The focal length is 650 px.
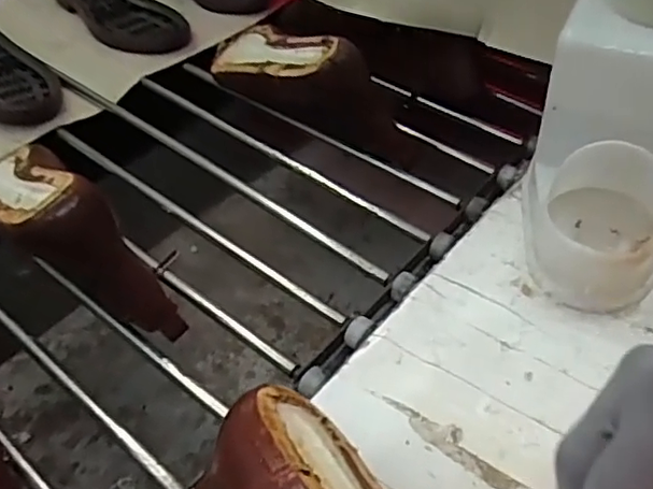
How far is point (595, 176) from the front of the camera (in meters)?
0.481

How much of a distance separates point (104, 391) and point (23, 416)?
0.081 meters

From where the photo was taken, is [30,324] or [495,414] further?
[30,324]

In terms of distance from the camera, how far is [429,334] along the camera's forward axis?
18.55 inches

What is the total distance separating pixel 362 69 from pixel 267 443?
1.318 ft

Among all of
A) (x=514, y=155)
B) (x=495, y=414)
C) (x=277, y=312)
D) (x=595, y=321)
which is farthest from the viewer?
(x=277, y=312)

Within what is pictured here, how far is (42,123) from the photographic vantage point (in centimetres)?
75.7

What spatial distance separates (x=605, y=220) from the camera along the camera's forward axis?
19.03 inches

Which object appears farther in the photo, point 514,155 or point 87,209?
point 514,155

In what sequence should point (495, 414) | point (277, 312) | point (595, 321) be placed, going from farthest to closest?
point (277, 312) → point (595, 321) → point (495, 414)

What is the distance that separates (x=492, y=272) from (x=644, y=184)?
0.132 m

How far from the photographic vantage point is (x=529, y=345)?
46.0 cm

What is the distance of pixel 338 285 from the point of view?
2.490ft

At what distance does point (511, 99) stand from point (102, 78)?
19.18 inches

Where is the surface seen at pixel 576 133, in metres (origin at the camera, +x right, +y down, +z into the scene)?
(0.194, -0.086, 0.495)

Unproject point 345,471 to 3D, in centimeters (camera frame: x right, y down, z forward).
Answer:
(0.9, 10.7, 30.8)

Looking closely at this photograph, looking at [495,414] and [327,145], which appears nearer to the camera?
[495,414]

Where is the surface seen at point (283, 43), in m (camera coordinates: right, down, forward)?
(-0.043, -0.203, 0.664)

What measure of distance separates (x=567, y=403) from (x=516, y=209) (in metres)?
0.187

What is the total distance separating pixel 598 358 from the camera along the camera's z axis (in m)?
0.449

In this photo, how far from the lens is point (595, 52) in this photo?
445 millimetres

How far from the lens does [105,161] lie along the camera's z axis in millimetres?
702

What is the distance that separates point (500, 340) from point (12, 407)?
0.515 metres
